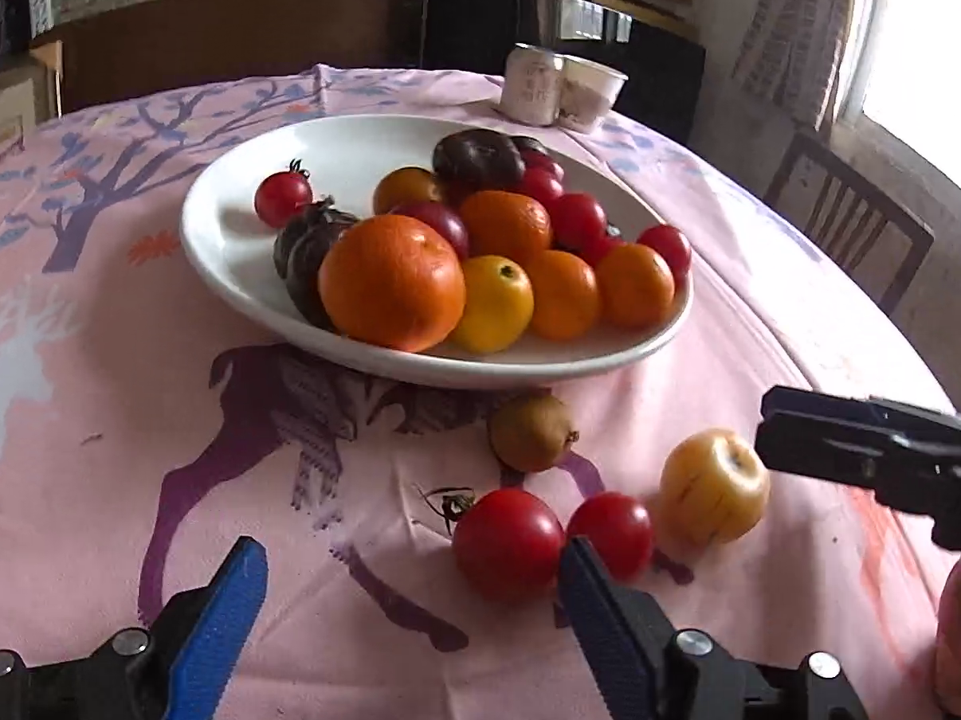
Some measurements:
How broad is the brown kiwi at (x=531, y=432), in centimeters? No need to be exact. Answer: 3 centimeters
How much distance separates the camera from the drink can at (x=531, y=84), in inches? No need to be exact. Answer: 17 inches
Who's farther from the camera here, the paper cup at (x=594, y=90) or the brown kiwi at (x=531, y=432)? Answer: the paper cup
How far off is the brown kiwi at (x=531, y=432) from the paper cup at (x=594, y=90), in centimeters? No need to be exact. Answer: 48 centimeters
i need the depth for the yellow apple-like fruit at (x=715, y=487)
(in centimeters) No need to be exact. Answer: 14 centimeters
